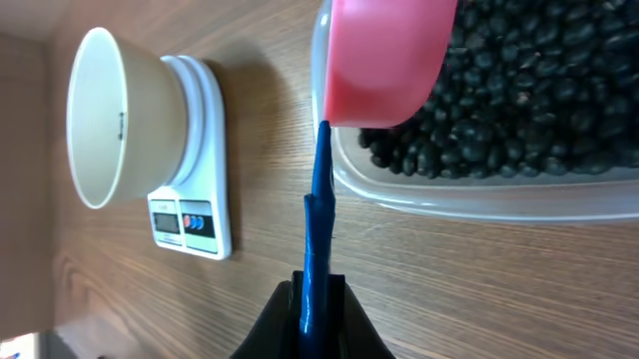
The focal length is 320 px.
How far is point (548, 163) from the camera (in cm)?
13.1
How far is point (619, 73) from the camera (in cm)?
12.2
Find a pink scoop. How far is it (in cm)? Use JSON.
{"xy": [389, 33], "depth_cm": 10.4}
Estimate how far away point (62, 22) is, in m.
0.750
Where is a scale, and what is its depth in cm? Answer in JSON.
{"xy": [187, 202], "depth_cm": 35.0}
